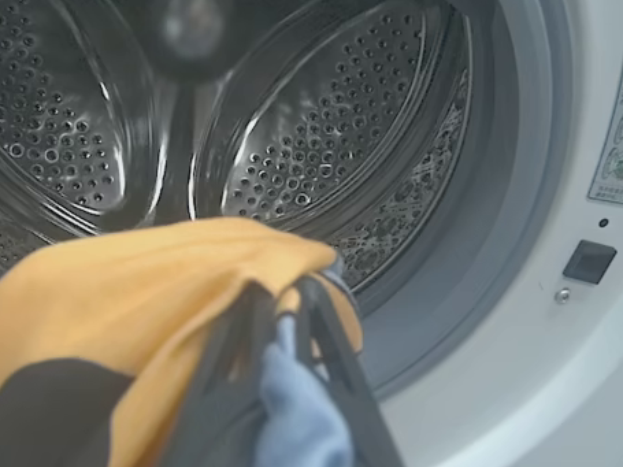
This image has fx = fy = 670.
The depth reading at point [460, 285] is 358 mm.
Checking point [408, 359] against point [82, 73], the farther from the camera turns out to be point [82, 73].
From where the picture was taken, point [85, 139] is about 666 mm away.
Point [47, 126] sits 650 mm from the camera.
